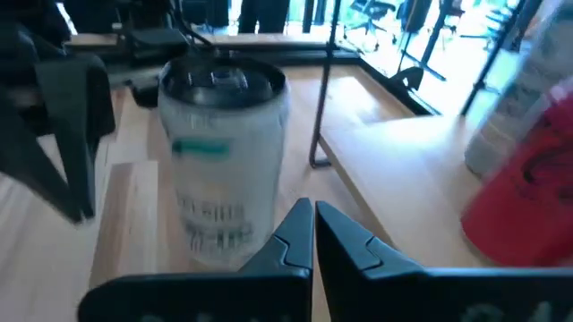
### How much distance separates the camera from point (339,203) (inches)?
11.4in.

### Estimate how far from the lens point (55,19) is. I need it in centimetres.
16.2cm.

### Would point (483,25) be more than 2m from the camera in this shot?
Yep.

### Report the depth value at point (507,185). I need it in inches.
6.9in.

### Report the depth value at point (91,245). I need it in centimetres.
22.8cm.

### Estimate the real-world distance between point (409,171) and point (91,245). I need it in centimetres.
27.6cm.

